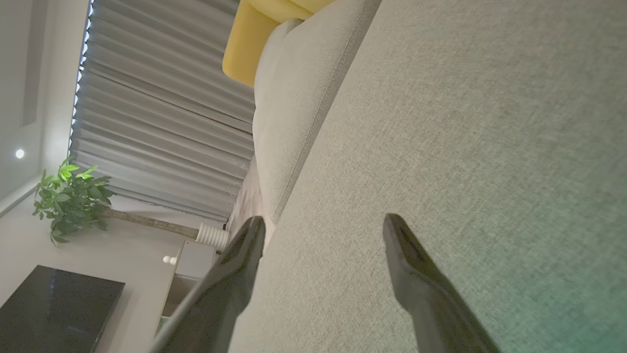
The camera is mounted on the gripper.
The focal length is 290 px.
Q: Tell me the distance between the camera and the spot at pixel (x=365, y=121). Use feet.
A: 0.9ft
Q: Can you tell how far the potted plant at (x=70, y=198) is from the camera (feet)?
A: 9.6ft
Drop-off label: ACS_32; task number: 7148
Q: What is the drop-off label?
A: The drop-off label is ACS_32.
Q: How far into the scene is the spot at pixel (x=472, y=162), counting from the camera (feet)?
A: 0.5ft
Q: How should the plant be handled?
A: Gently
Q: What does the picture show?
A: A tilted view past two dark gripper fingers shows a light grey sofa with something yellow on it, a leafy plant, grey curtains and a dark screen on a white wall.
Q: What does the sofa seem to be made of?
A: It seems to be covered in woven fabric.
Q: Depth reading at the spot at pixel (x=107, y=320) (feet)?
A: 7.5ft
